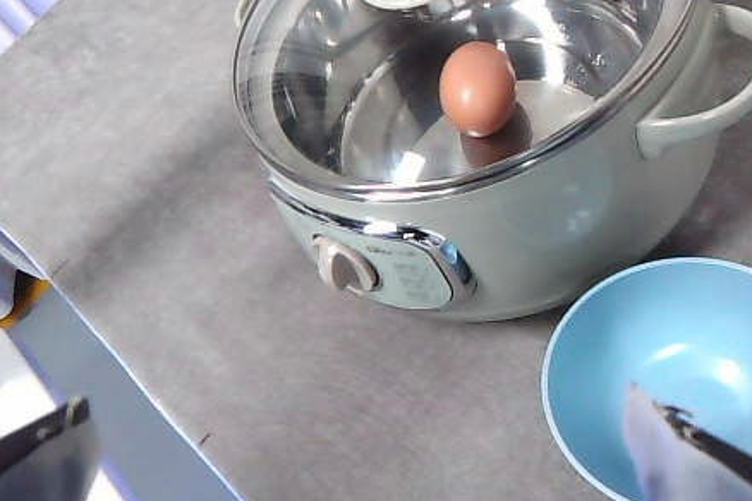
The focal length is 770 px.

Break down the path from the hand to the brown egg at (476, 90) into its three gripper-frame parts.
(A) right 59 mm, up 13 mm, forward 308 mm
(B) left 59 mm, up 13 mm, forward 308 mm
(A)
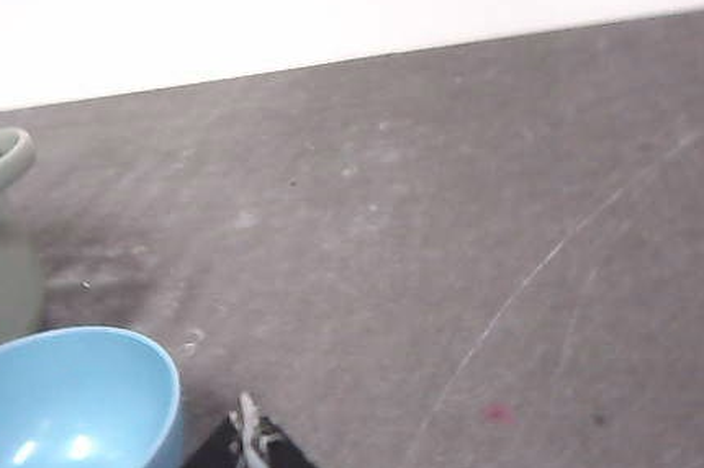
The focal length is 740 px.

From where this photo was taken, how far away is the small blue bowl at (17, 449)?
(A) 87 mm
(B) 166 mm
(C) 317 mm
(C)
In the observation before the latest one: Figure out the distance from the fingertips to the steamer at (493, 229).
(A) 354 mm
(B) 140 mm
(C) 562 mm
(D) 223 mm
(D)
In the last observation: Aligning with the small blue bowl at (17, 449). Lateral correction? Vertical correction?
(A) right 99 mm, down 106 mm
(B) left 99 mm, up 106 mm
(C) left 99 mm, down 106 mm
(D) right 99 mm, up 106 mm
(C)
